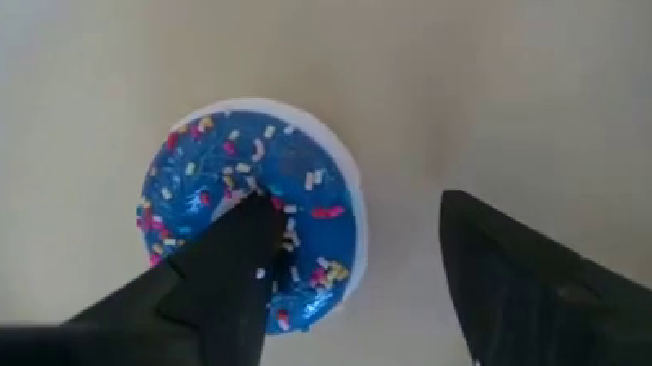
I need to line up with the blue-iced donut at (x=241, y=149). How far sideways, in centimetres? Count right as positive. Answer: -2.6
